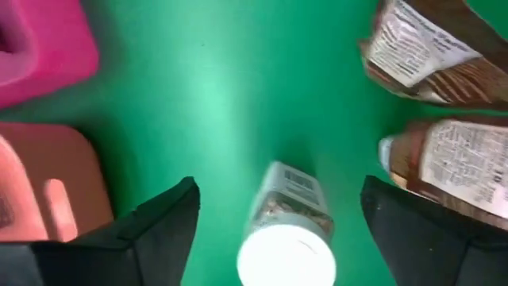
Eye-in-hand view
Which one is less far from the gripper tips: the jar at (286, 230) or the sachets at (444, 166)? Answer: The jar
